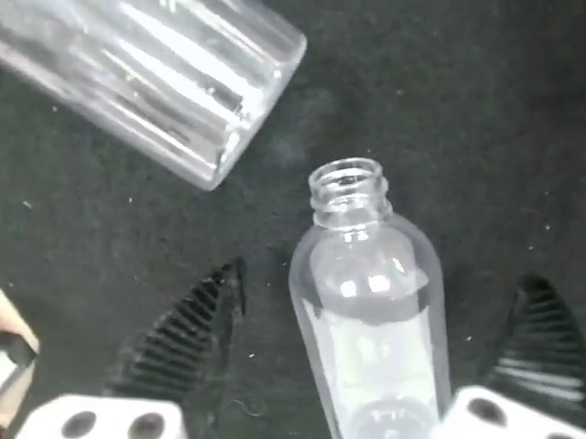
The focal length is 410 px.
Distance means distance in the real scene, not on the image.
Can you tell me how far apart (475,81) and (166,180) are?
0.307 feet

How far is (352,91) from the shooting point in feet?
0.374

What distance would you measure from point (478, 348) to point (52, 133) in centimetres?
16.1

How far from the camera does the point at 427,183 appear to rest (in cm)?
12.5

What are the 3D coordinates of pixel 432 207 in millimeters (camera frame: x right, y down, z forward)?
(45, -3, 128)

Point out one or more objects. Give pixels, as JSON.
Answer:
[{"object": "uncapped bottle", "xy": [370, 301]}]

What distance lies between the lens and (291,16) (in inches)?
4.16

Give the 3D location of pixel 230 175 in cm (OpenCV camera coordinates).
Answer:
(-1.8, -1.3, 12.8)

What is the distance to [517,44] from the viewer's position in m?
0.106

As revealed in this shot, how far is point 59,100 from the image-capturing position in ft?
0.390

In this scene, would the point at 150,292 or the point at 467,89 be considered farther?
the point at 150,292

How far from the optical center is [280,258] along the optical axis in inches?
5.52

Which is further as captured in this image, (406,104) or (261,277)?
(261,277)

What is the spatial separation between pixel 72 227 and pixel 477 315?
142 millimetres

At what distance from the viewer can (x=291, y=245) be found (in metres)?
0.138

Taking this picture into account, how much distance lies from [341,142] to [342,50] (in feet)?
0.081

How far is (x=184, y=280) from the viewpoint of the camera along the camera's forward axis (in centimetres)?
14.7
